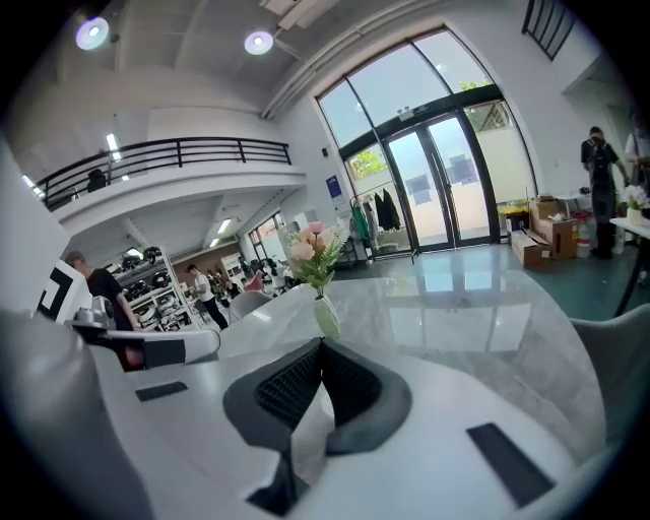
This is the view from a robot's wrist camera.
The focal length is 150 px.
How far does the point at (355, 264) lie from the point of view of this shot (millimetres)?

3495 mm.

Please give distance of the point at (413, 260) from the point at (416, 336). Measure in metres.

2.798 m.

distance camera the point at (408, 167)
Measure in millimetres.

2416 mm.

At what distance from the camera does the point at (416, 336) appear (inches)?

11.8 in.

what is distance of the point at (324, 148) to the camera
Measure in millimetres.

2929 mm.

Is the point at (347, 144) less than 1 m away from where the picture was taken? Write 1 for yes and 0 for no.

0

